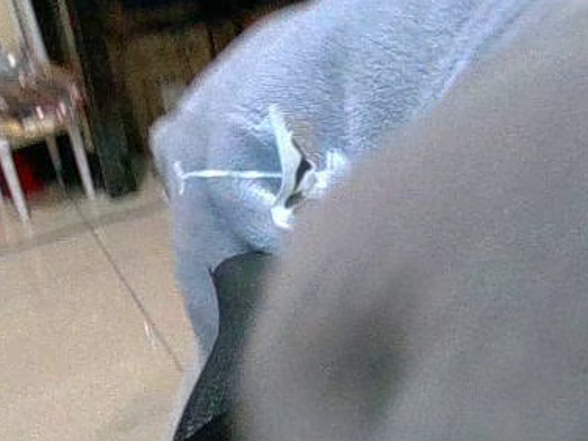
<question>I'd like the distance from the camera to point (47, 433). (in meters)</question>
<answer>0.938</answer>
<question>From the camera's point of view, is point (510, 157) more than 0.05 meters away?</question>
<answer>Yes</answer>
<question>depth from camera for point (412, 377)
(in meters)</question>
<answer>0.111</answer>
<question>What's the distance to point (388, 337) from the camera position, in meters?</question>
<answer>0.121</answer>
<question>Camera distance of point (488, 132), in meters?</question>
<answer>0.083</answer>
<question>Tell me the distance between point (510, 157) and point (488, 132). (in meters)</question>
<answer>0.007</answer>
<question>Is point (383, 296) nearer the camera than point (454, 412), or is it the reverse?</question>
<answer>point (454, 412)</answer>
